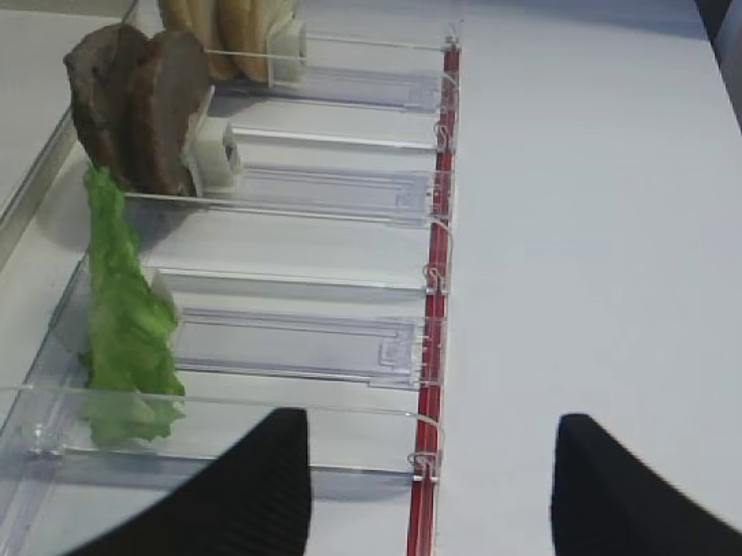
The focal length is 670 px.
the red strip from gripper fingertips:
0.219 metres.
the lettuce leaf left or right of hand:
Left.
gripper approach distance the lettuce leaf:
0.130 metres.
